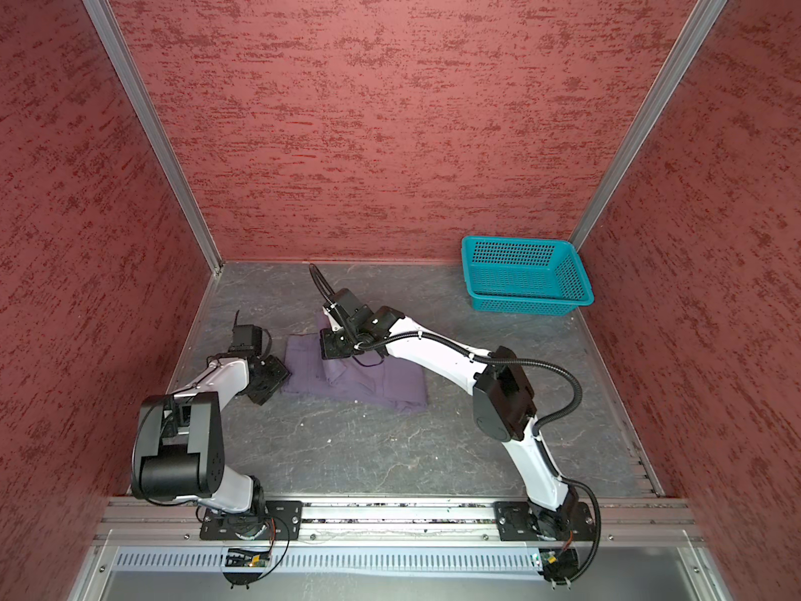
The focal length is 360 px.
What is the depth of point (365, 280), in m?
1.20
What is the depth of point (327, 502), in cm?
78.7
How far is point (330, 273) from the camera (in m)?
1.21
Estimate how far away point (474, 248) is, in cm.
119.2
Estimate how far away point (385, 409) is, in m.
0.91
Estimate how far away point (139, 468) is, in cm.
44.3
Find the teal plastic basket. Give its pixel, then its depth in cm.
(502, 274), 120.9 cm
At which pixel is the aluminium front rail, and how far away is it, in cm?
(177, 522), 76.7 cm
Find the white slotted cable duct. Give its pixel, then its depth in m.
(122, 562), 0.710 m
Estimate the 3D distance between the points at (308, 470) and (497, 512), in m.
0.42
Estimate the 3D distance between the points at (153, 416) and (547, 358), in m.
0.95
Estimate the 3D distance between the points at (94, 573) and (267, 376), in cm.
47.5
